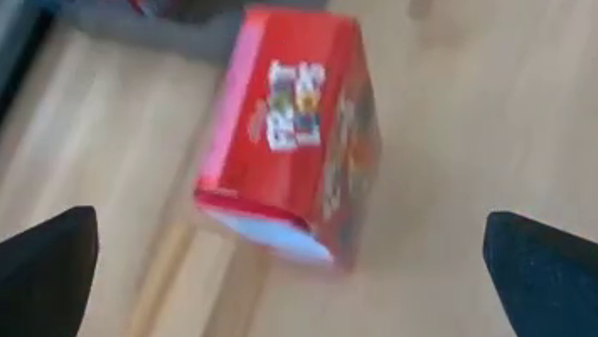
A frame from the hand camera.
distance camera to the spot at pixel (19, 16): 34.3cm.
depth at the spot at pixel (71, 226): 9.3cm.
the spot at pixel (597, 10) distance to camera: 28.0cm.
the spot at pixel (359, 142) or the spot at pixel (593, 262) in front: The spot at pixel (593, 262).
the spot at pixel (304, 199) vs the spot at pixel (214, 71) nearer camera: The spot at pixel (304, 199).
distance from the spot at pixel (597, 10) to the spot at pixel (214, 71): 20.2cm.
